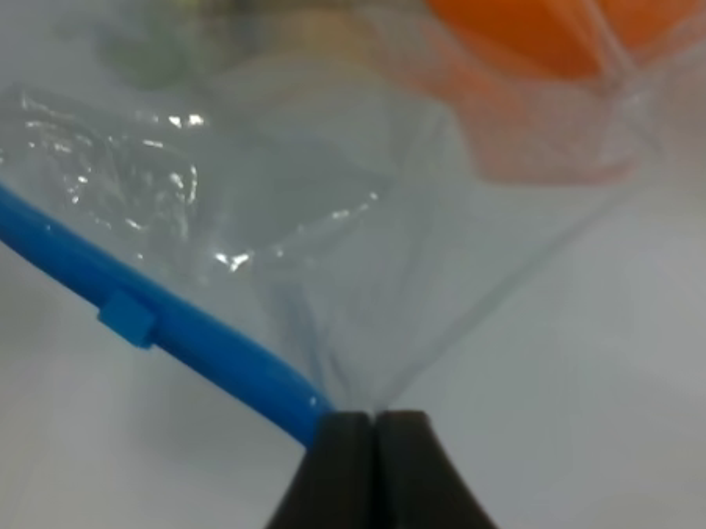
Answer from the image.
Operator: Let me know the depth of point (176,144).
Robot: I'd say 28.5 cm.
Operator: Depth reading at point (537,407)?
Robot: Depth: 23.5 cm.
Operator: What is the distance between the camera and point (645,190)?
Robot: Looks like 23.8 cm.
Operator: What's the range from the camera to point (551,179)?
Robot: Roughly 24.7 cm from the viewpoint.
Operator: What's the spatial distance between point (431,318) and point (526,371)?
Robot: About 2.9 cm apart.
